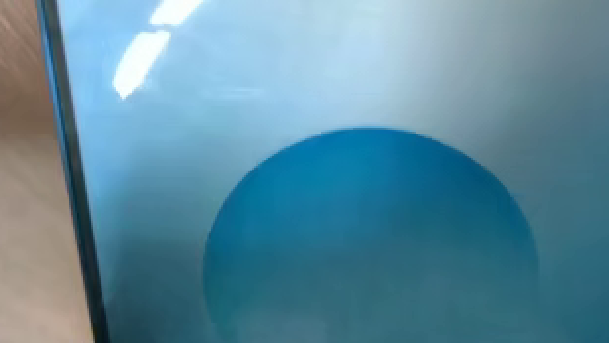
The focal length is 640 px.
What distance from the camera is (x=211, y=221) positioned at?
83 millimetres

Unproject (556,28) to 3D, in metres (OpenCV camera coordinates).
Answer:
(0.029, -0.016, 0.070)

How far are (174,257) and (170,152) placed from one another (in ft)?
0.047

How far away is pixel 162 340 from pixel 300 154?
33mm

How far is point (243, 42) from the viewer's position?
7.5 centimetres

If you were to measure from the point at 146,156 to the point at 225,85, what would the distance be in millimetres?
14

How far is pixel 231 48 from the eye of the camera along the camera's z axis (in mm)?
76

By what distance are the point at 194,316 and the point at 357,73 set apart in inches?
1.55

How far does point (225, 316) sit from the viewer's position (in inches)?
3.44

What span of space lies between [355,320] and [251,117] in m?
0.030

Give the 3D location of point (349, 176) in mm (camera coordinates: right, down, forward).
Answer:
(6, 1, 79)

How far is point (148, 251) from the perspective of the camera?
0.281 feet

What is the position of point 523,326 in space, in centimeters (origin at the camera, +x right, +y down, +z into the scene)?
(2.9, 2.1, 8.3)

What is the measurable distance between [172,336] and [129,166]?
24 mm

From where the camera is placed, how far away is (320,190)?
3.16 inches

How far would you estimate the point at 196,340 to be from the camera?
0.293 ft

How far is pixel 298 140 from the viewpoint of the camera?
7.8cm

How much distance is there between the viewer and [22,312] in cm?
39.0
